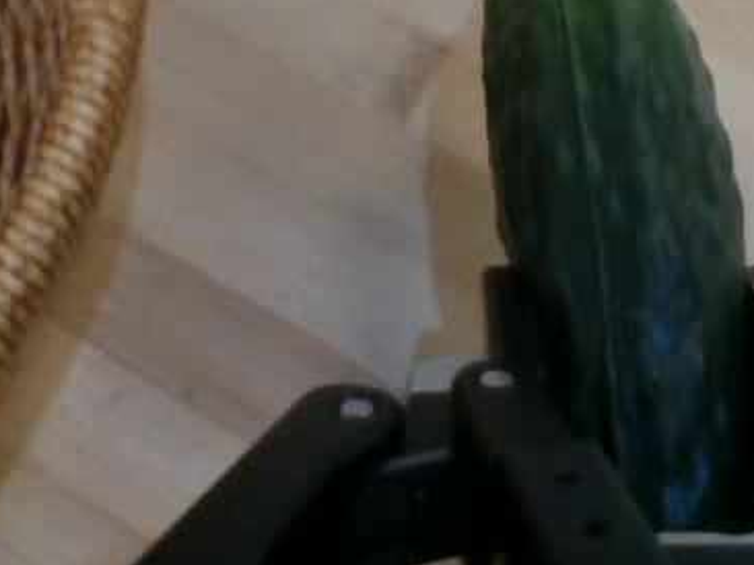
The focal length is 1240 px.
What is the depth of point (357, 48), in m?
0.275
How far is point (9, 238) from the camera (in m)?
0.181
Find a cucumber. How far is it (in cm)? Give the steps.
Location: (608, 149)
Opposite edges: (499, 229), (740, 198)
Apparent size = sqrt((740 - 499)**2 + (229 - 198)**2) = 243 px
True size ~ 3.3 cm
Depth = focal length * true size / apparent size = 1240 * 3.3 / 243 = 16.8 cm
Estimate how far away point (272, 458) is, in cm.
12.4
